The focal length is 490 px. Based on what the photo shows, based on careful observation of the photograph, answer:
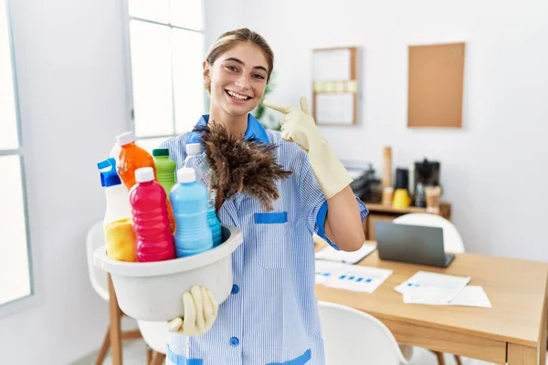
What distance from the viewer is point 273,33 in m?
3.69

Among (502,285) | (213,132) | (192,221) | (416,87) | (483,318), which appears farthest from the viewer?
(416,87)

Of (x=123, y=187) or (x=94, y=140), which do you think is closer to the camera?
(x=123, y=187)

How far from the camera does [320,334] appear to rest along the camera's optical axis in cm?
113

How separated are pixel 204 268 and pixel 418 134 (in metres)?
2.76

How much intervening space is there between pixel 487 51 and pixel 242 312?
8.73 feet

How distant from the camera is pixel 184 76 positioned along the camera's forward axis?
334cm

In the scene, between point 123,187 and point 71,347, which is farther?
point 71,347

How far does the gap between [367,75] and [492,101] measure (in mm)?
832

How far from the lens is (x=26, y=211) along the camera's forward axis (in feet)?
7.61

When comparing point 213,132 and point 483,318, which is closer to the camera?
point 213,132

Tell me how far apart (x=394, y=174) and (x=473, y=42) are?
0.98 meters

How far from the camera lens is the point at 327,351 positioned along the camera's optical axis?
1477mm

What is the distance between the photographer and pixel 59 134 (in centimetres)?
245

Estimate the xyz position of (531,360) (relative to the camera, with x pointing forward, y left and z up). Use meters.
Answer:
(1.36, -0.72, -0.50)

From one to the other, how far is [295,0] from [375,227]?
2.19m

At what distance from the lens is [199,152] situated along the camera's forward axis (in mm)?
911

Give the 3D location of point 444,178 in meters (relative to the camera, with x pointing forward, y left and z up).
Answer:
(3.25, -1.13, 0.03)

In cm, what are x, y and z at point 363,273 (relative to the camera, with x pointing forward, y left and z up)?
(190, -35, -35)

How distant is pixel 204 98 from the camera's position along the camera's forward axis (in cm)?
354

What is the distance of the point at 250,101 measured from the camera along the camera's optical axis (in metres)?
1.08

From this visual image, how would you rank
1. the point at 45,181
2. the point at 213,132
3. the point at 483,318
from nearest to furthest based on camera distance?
the point at 213,132, the point at 483,318, the point at 45,181

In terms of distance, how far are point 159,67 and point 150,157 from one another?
7.91ft
